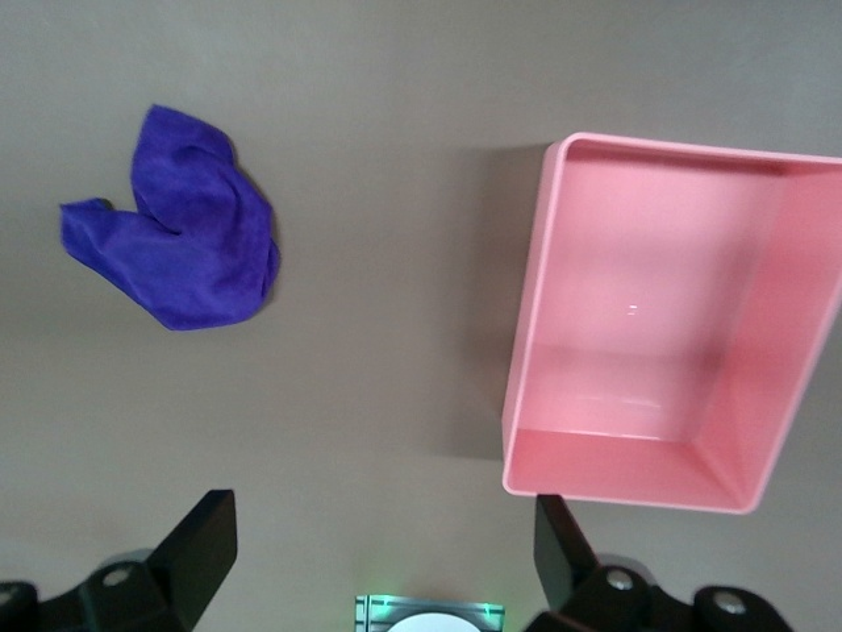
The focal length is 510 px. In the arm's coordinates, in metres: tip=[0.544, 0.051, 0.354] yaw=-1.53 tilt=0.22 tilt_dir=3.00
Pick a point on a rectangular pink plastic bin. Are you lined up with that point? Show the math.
Rectangular pink plastic bin: pixel (682, 286)
Spot straight below the gripper: (423, 258)
Error right in the picture ≈ 0.256 m
Error up in the picture ≈ -0.027 m
Picture right, in the arm's axes = (cos(yaw), sin(yaw)) = (cos(-1.53), sin(-1.53)) = (0.041, -0.999)
Picture up, in the arm's axes = (-sin(yaw), cos(yaw)) = (0.999, 0.041)
Move = error right × picture right + error up × picture up = 0.256 × (0.041, -0.999) + (-0.027) × (0.999, 0.041) = (-0.016, -0.257) m
Goal = tip + move = (0.544, 0.051) + (-0.016, -0.257) = (0.528, -0.206) m
Distance to move = √((-0.016)² + (-0.257)²) = 0.257 m
Lined up (within 0.02 m)? 0.257 ≥ 0.02, so no
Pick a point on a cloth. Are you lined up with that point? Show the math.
Cloth: pixel (198, 257)
Spot straight below the gripper: (423, 258)
Error right in the picture ≈ -0.206 m
Error up in the picture ≈ 0.010 m
Picture right, in the arm's axes = (cos(yaw), sin(yaw)) = (cos(-1.53), sin(-1.53)) = (0.041, -0.999)
Picture up, in the arm's axes = (-sin(yaw), cos(yaw)) = (0.999, 0.041)
Move = error right × picture right + error up × picture up = -0.206 × (0.041, -0.999) + 0.010 × (0.999, 0.041) = (0.002, 0.206) m
Goal = tip + move = (0.544, 0.051) + (0.002, 0.206) = (0.546, 0.257) m
Distance to move = √(0.002² + 0.206²) = 0.206 m
Lined up (within 0.02 m)? 0.206 ≥ 0.02, so no
